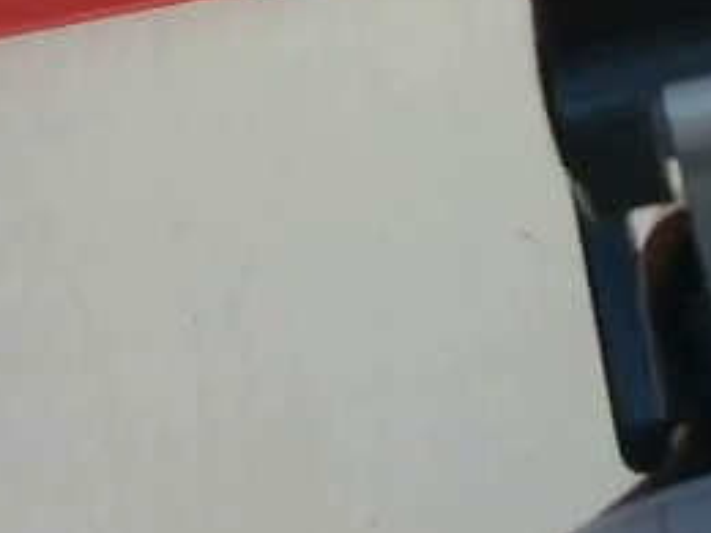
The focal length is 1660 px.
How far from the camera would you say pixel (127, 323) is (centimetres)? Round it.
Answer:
Pixel (127, 323) sits 66 cm from the camera.
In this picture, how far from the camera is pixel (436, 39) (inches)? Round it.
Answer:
The distance from the camera to pixel (436, 39) is 25 in.
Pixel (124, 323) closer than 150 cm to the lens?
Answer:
Yes.
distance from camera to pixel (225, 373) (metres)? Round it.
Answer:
Pixel (225, 373) sits 0.69 m from the camera.
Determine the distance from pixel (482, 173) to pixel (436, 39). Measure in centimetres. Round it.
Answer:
Straight-line distance, pixel (482, 173) to pixel (436, 39): 7 cm.
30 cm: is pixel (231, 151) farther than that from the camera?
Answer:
Yes.
